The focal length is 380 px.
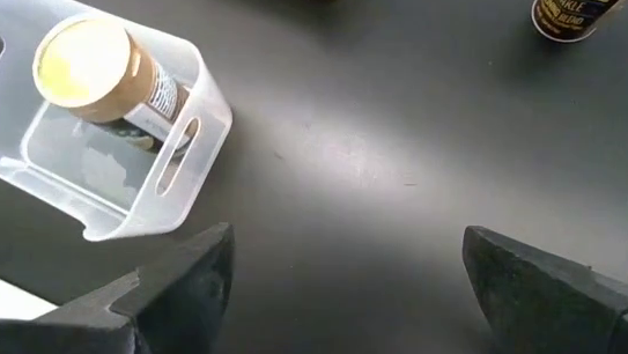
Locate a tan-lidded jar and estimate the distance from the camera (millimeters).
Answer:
(90,63), 212 millimeters

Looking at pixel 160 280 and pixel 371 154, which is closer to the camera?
pixel 160 280

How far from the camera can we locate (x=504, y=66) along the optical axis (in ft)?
0.985

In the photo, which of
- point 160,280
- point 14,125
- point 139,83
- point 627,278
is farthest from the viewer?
point 14,125

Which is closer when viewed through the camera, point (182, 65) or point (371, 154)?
point (182, 65)

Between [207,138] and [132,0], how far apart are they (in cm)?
19.2

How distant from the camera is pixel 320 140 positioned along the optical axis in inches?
12.19

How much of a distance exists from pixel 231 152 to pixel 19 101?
19.8 cm

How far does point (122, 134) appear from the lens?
247 millimetres

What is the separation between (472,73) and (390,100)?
6.9 centimetres

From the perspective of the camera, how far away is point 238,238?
0.992 feet

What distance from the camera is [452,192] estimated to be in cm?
28.5

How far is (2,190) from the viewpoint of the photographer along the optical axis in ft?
1.122

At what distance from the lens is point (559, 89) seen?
290mm

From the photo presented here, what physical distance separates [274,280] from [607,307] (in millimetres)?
250

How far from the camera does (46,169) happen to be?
339 millimetres

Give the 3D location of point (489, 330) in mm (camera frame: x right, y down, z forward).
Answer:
(123, 107, 262)

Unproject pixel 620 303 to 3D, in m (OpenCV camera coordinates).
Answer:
(0.051, 0.021, 0.062)
